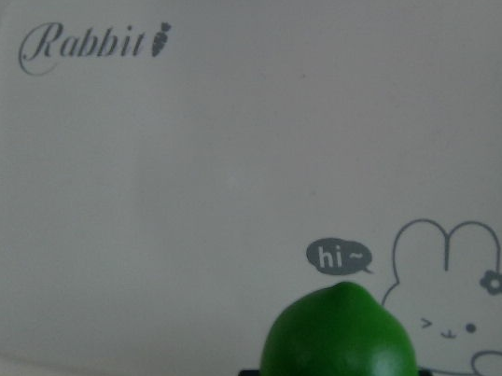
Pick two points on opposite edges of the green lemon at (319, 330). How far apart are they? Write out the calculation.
Physical size ≈ 3.9 cm
Edges: (270, 330), (404, 330)
Size in pixels = 404 - 270 = 134 px
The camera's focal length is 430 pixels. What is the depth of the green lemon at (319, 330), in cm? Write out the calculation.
Distance = focal length · physical size / size in pixels = 430 · 3.9 / 134 = 12.5 cm
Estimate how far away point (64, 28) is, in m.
0.22
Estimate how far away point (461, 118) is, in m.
0.18
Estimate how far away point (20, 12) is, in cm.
23.0
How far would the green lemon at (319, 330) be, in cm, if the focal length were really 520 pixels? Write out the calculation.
Distance = focal length · physical size / size in pixels = 520 · 3.9 / 134 = 15.1 cm
